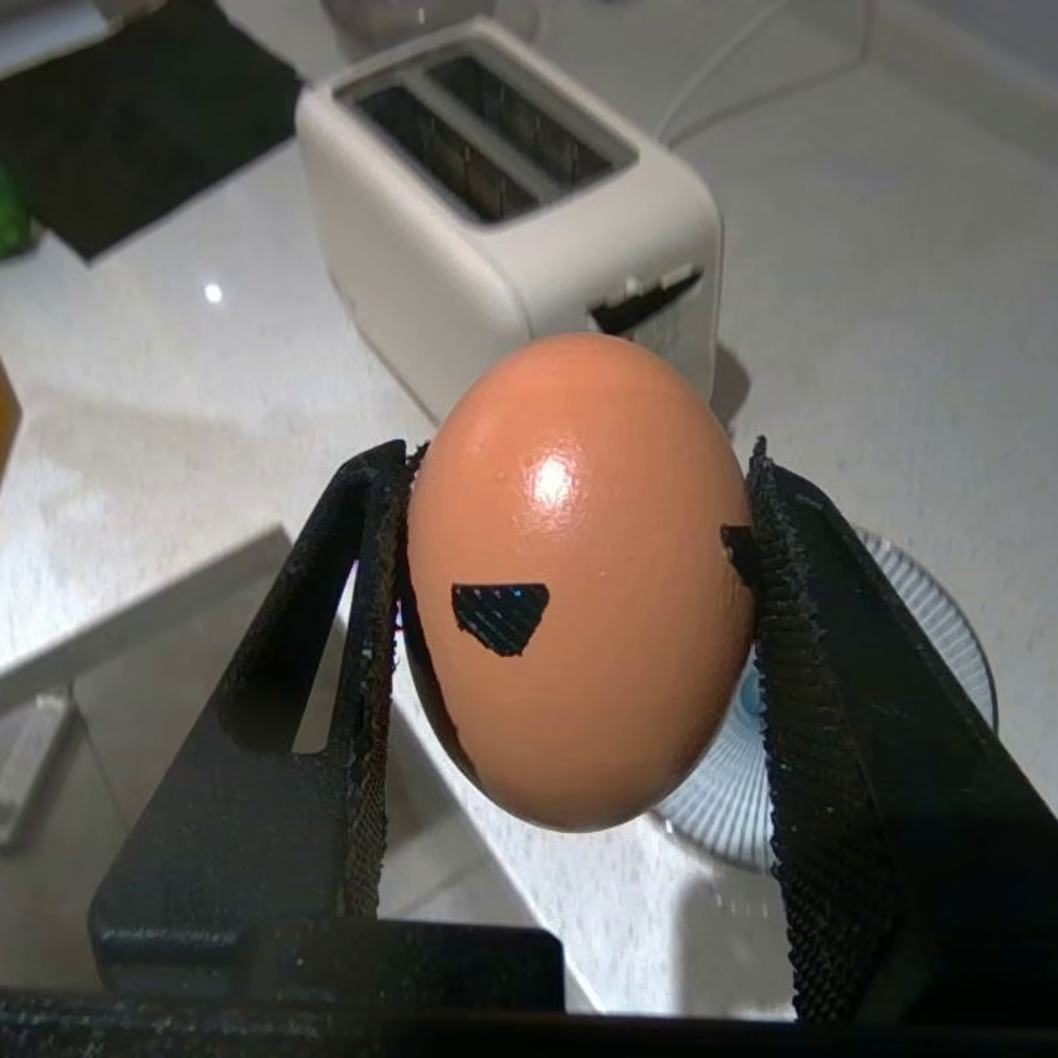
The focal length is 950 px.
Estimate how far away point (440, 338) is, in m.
0.458
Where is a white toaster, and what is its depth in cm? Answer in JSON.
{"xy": [517, 222], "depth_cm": 41.3}
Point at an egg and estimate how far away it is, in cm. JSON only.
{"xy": [576, 604], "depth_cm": 9.1}
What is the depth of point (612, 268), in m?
0.402
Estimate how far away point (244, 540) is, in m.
0.525
